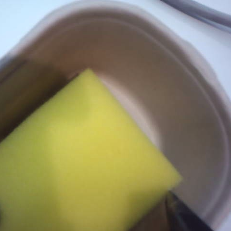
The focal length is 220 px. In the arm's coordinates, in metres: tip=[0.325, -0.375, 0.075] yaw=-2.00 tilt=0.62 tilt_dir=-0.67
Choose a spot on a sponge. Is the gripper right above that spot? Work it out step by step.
Sponge: pixel (69, 168)
Spot straight below the gripper: (80, 201)
Gap right in the image ≈ -0.005 m
Gap up in the image ≈ 0.014 m
Image right, in the arm's axes = (cos(yaw), sin(yaw)) = (cos(-2.00), sin(-2.00)) = (-0.416, -0.909)
Image up, in the arm's axes = (-sin(yaw), cos(yaw)) = (0.909, -0.416)
Move = gap right * image right + gap up * image up = -0.005 * (-0.416, -0.909) + 0.014 * (0.909, -0.416) = (0.015, -0.001) m
New position = tip + move = (0.325, -0.375) + (0.015, -0.001) = (0.340, -0.376) m
Distance to move = sqrt(0.015^2 + (-0.001)^2) = 0.015 m
Lined up (within 0.02 m)? 0.015 < 0.02, so yes
